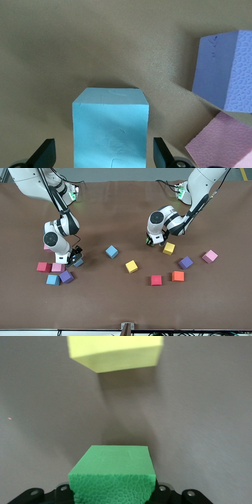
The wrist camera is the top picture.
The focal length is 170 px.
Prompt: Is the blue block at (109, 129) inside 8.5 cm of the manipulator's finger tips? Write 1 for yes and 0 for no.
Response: 1

